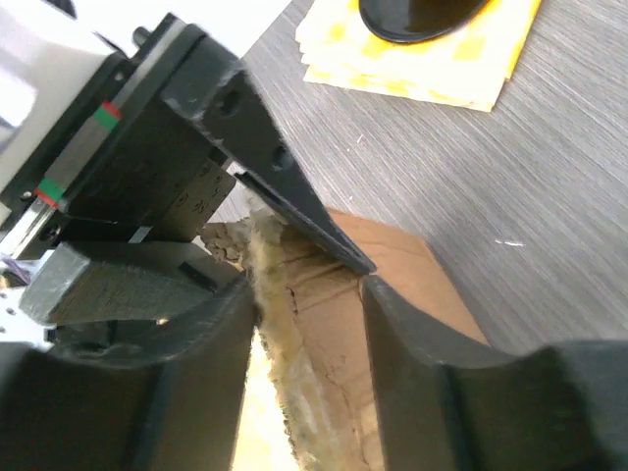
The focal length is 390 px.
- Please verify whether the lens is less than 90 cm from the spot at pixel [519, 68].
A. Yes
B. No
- A
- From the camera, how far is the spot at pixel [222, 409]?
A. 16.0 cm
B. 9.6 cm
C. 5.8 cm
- B
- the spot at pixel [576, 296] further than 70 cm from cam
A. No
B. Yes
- A
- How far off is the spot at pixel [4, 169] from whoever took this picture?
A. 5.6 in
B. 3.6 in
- B
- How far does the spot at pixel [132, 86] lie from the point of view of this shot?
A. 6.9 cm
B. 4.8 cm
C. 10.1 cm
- C
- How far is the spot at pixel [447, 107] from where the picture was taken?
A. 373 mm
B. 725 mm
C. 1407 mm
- A
